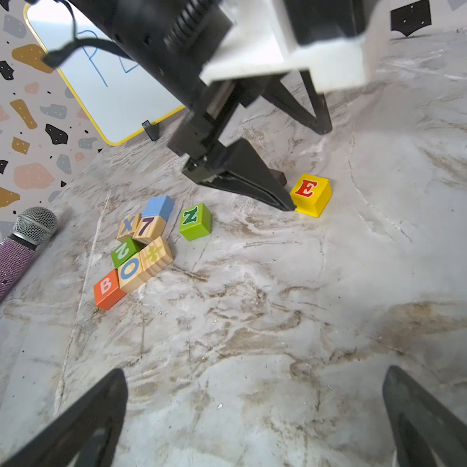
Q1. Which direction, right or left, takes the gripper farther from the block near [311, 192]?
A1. left

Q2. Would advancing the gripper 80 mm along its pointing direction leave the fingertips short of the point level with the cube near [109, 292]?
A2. yep

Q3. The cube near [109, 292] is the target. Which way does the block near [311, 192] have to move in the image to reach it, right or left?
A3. left

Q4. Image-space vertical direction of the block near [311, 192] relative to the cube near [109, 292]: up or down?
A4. up

